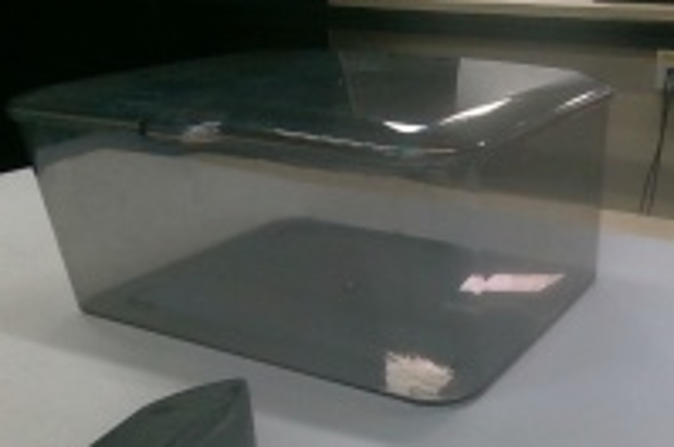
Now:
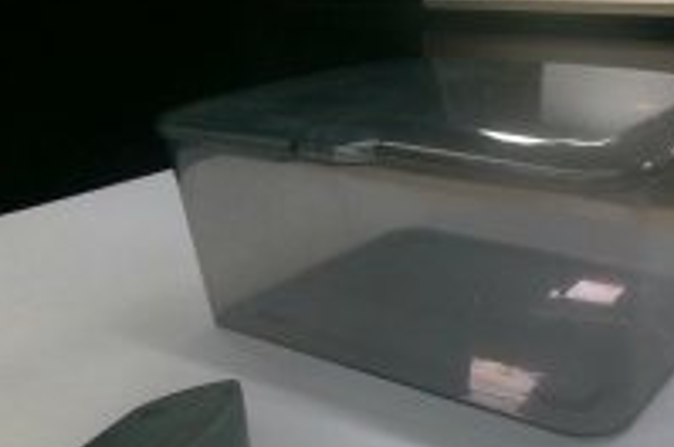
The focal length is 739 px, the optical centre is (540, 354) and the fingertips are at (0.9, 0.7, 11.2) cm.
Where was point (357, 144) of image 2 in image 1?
[203, 124]
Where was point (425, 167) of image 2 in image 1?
[265, 147]
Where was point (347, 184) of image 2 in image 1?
[207, 171]
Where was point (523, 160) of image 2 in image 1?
[360, 140]
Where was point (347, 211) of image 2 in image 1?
[201, 194]
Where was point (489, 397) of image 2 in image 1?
[345, 371]
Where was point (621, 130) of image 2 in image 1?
[463, 112]
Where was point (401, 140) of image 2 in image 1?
[243, 121]
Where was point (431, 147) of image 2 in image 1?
[271, 127]
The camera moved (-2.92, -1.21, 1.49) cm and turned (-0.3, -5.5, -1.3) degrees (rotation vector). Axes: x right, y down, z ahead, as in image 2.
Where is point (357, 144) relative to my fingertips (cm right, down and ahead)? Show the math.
In image 1: (203, 124)
Lens distortion: small
Corrected for the turn = (203, 124) rotated by (0.3, 5.5, 1.3) degrees = (290, 122)
Parallax in x = 290 - 357 = -67 px
Pixels from centre = 290 - 540 = -250 px
Depth = (focal length * move right - pixels from centre * move ahead) / parallax = (739 * (-2.92) - (-250) * 1.49) / (-67) = (-2157.88 - (-372.5)) / (-67) = -1785.38 / (-67) = 26.6 cm
Right of the camera = (x - centre x) * depth / focal length = (357 - 540) * 26.6 / 739 = -6.6 cm
Down from the camera = (y - centre y) * depth / focal length = (144 - 354) * 26.6 / 739 = -7.6 cm
From the fingertips = (right, down, depth) - fingertips = (-6.6, -7.6, 26.6) - (0.9, 0.7, 11.2) = (-7.5, -8.3, 15.4) cm
Between the fingers? no
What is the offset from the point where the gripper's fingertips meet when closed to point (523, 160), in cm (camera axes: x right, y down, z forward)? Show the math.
In image 1: (360, 140)
Lens distortion: small
Corrected for the turn = (360, 140) rotated by (0.3, 5.5, 1.3) degrees = (438, 137)
Parallax in x = 438 - 523 = -85 px
Pixels from centre = 438 - 540 = -102 px
Depth = (focal length * move right - pixels from centre * move ahead) / parallax = (739 * (-2.92) - (-102) * 1.49) / (-85) = (-2157.88 - (-151.98)) / (-85) = -2005.9 / (-85) = 23.6 cm
Right of the camera = (x - centre x) * depth / focal length = (523 - 540) * 23.6 / 739 = -0.5 cm
Down from the camera = (y - centre y) * depth / focal length = (160 - 354) * 23.6 / 739 = -6.2 cm
From the fingertips = (right, down, depth) - fingertips = (-0.5, -6.2, 23.6) - (0.9, 0.7, 11.2) = (-1.4, -6.9, 12.4) cm
Between the fingers? no
